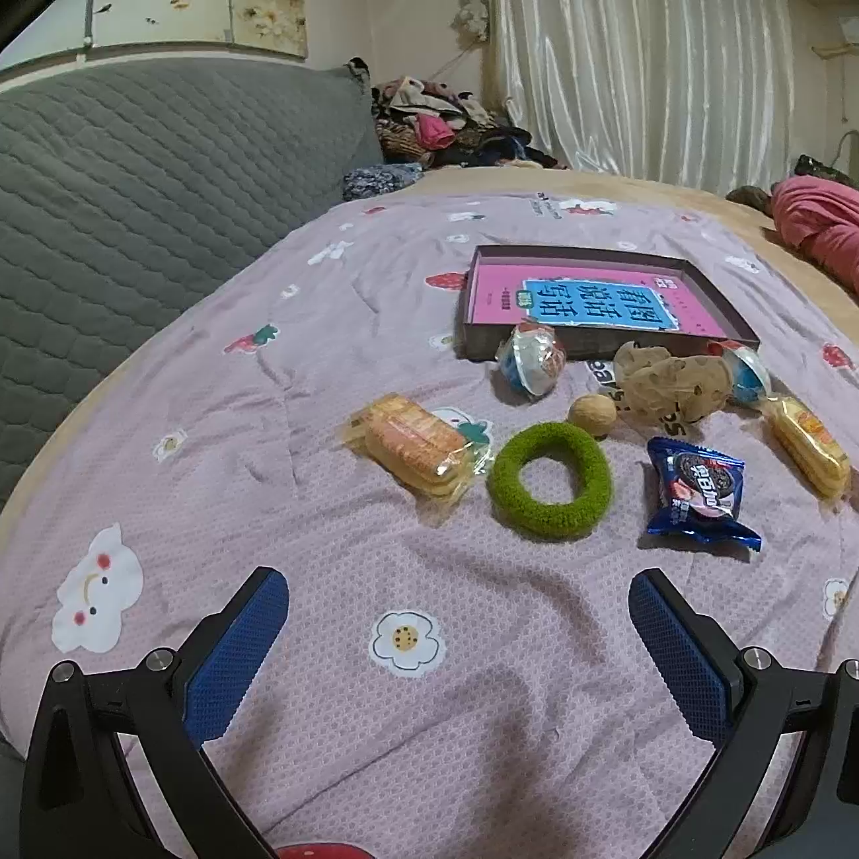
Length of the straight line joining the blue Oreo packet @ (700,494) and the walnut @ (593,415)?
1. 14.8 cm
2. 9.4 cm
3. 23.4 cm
2
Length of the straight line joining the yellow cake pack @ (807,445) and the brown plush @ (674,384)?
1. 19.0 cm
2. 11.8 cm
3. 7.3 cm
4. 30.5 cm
2
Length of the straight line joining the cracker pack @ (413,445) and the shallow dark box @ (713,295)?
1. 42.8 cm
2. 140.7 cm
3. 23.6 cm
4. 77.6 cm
1
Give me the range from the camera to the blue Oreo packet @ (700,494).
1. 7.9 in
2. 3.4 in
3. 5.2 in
1
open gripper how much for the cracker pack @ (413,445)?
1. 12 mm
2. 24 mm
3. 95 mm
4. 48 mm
4
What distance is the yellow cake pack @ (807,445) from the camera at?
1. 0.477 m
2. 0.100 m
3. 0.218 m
3
